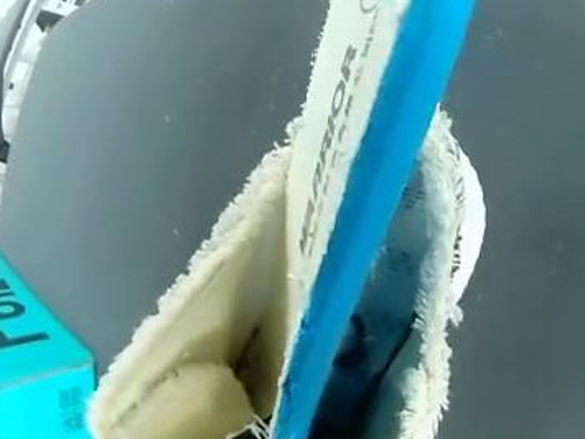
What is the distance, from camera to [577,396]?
0.317ft

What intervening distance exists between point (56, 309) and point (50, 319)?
13mm

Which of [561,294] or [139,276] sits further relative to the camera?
[139,276]

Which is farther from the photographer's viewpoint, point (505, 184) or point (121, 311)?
point (121, 311)

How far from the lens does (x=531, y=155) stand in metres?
0.12

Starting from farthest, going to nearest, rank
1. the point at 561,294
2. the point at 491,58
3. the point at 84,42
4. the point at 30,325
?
1. the point at 84,42
2. the point at 30,325
3. the point at 491,58
4. the point at 561,294

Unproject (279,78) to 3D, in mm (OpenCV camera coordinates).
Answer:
(-7, -78, 180)

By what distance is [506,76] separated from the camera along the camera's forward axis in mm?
126

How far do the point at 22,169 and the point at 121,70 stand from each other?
0.26m

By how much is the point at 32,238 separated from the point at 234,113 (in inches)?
12.71

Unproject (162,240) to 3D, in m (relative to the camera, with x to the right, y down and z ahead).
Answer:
(-0.083, 0.011, 0.213)

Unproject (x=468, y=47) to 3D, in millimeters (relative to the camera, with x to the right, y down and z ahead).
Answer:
(80, -86, 135)

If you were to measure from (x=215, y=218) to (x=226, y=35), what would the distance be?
122 millimetres

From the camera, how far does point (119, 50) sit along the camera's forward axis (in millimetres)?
269

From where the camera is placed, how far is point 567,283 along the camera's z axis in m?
0.11

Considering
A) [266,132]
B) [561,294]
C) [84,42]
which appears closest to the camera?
[561,294]

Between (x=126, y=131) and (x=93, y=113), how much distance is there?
0.07 m

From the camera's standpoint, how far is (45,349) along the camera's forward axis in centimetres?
23.2

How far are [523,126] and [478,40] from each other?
0.05 m

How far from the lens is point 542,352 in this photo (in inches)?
4.27

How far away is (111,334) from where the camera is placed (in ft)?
0.78

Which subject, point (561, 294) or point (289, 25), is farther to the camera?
point (289, 25)

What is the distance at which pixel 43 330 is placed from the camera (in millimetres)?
258
